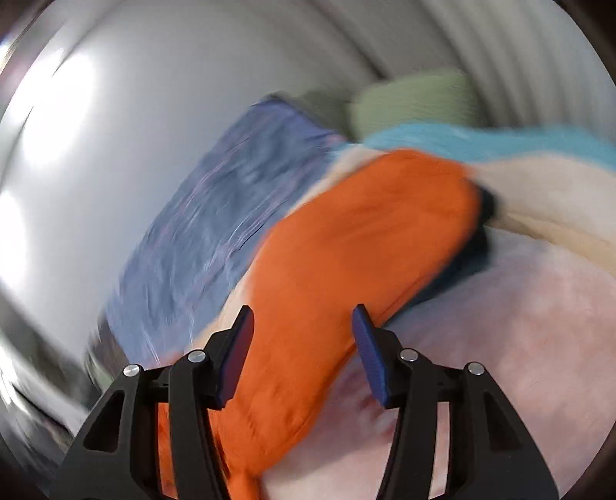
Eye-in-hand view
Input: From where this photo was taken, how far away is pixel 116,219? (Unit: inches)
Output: 38.6 in.
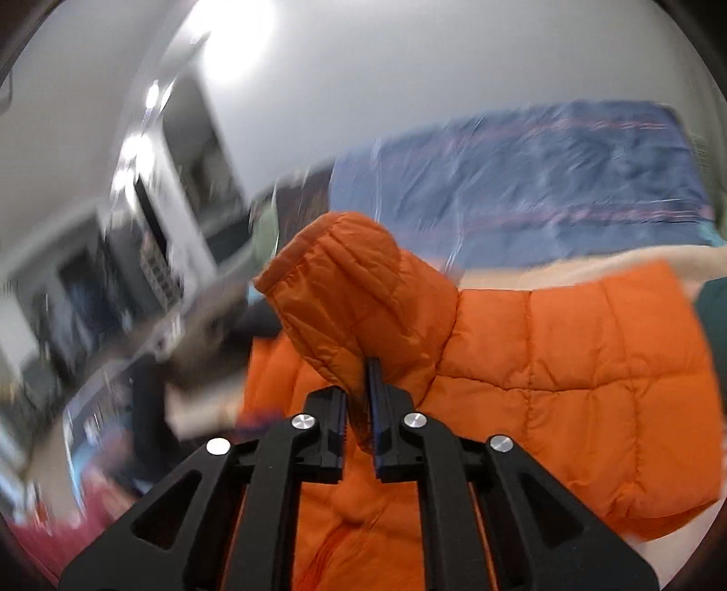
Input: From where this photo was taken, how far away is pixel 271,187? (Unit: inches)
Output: 56.6 in.
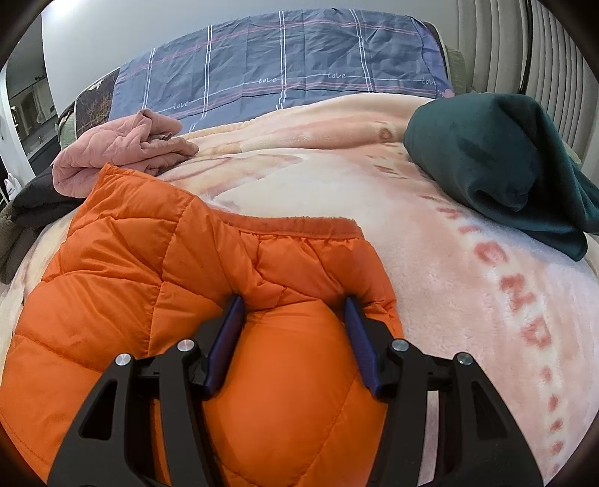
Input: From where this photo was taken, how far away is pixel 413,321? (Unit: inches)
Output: 4.0 in.
